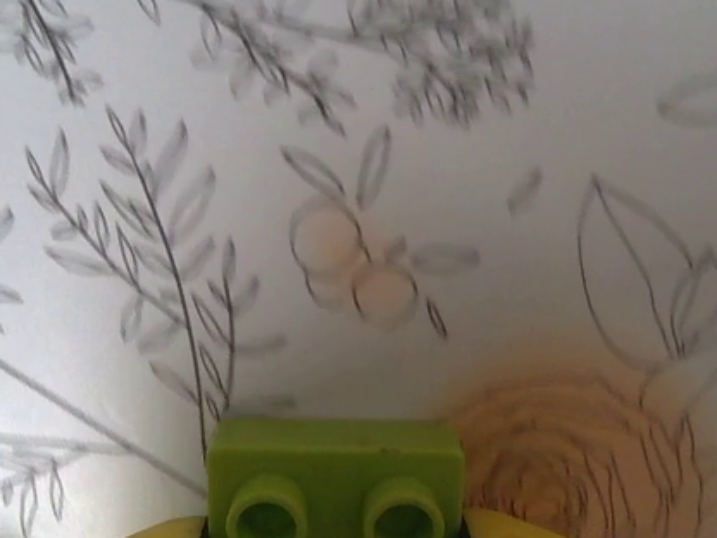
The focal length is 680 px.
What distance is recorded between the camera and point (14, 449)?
0.090m

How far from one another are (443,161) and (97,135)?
0.142 ft

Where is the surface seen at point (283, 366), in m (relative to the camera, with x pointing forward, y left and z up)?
(0.089, 0.010, -0.013)

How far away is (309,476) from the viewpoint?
82 millimetres

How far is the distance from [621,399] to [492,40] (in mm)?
49

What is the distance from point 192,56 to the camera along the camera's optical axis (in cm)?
8.2

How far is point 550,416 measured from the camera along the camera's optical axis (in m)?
0.091

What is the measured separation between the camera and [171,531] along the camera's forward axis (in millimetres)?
83

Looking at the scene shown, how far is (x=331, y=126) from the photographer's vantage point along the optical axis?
0.084 meters

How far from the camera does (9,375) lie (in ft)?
0.289

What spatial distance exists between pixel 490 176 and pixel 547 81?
1.3 cm

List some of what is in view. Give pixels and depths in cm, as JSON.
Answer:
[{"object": "tabletop", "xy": [545, 90], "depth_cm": 8.4}, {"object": "light green brick", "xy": [335, 468], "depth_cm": 8.2}]

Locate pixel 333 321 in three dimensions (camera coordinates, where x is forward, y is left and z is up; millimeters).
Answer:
(88, 3, -7)

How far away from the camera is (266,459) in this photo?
0.081 meters

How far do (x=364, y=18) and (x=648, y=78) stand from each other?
0.115ft
